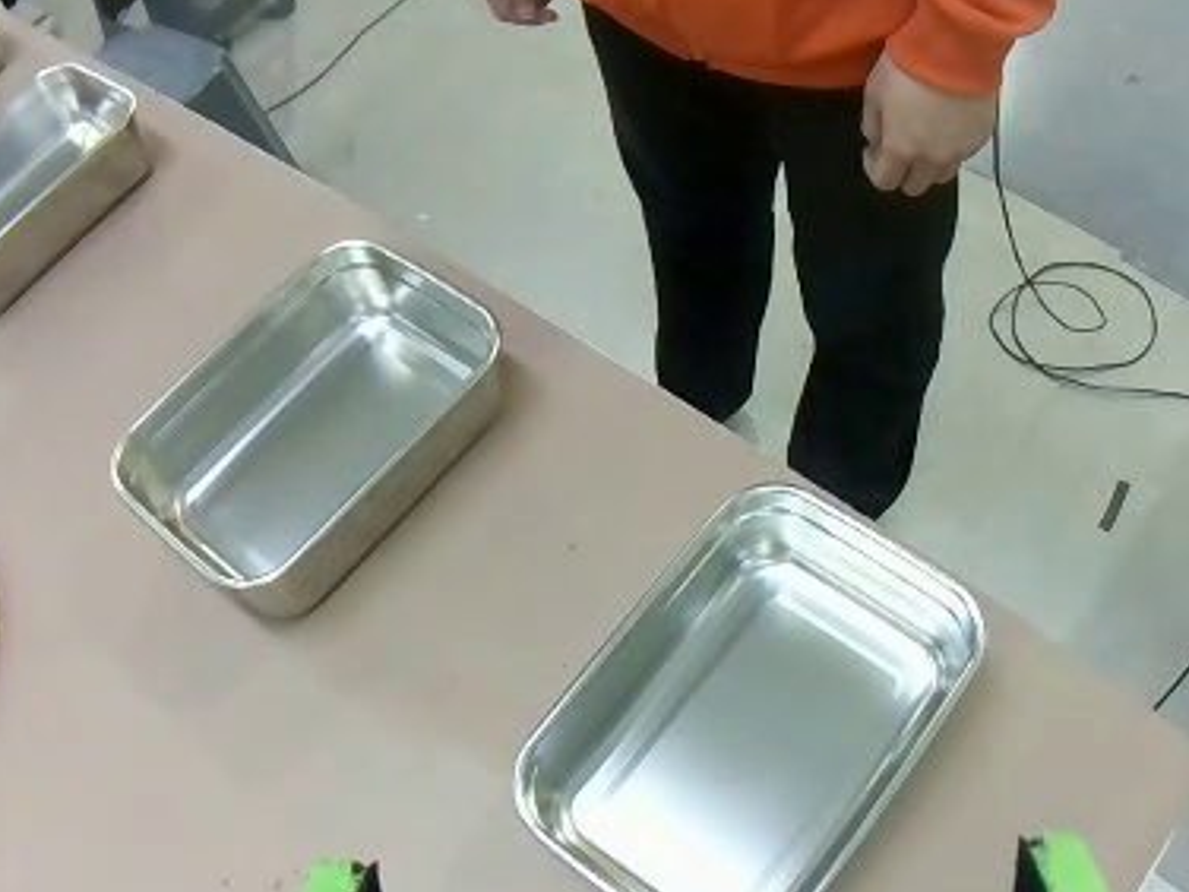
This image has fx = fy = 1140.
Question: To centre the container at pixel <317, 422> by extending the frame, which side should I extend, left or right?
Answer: left

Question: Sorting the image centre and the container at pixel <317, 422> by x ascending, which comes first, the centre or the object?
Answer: the object

